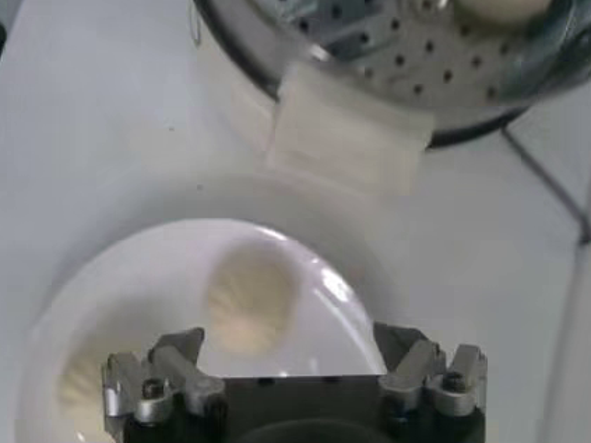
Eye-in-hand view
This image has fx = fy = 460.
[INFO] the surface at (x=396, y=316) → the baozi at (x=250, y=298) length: 5.7 inches
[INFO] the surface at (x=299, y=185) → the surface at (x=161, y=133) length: 5.4 inches
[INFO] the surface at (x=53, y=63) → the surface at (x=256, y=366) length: 13.0 inches
